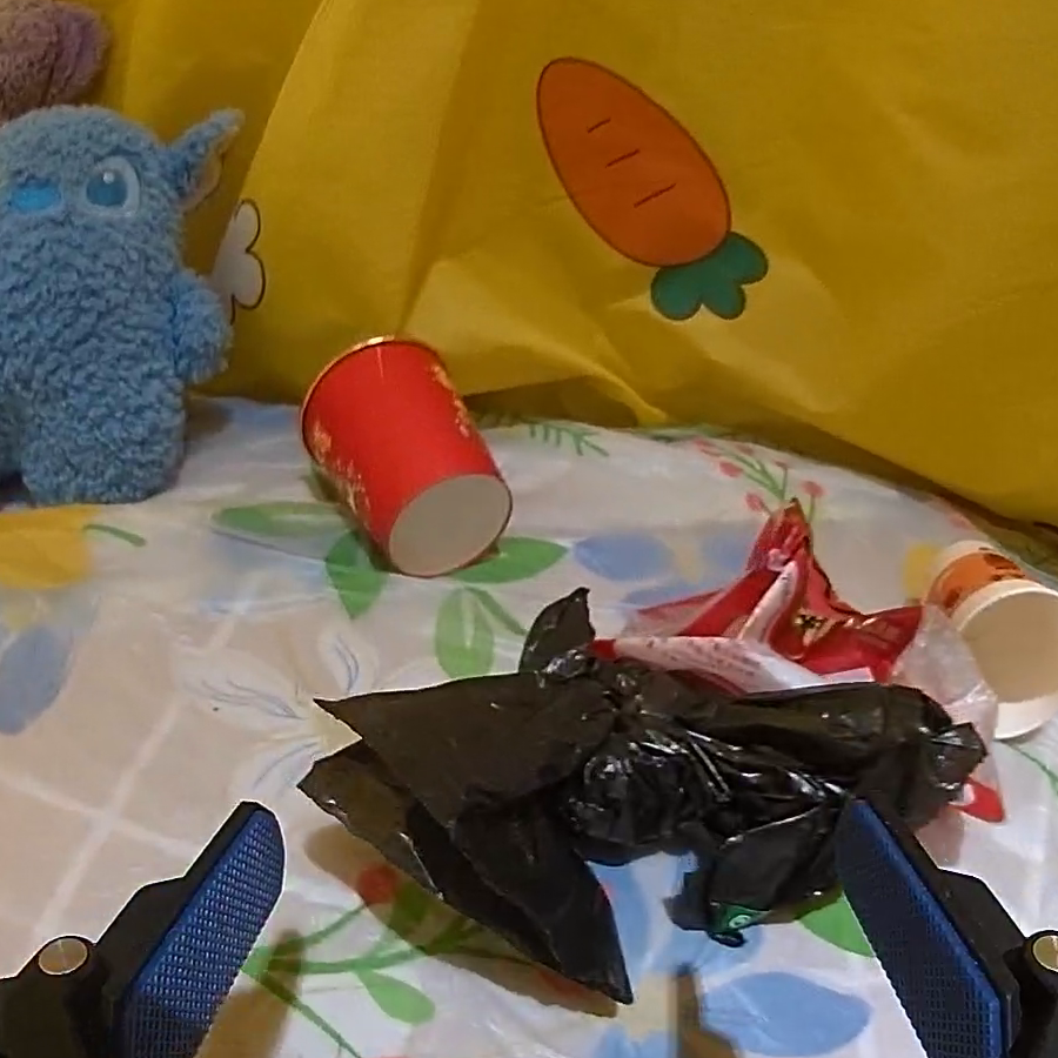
[request] Would you mind estimating how wide the paper cup at pixel [389, 429] is? A rough figure will do.
[reply] 58 mm
[request] between the black plastic bag and the paper cup at pixel [389, 429] which is further from camera
[reply] the paper cup
